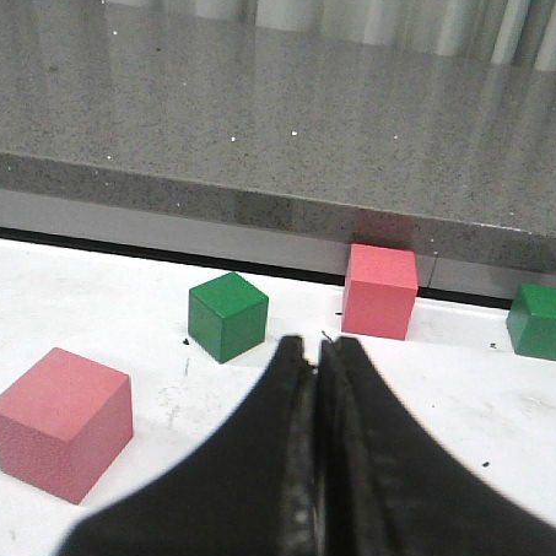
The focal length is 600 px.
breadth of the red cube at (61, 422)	0.085 m.
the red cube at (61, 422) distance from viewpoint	0.354 m.
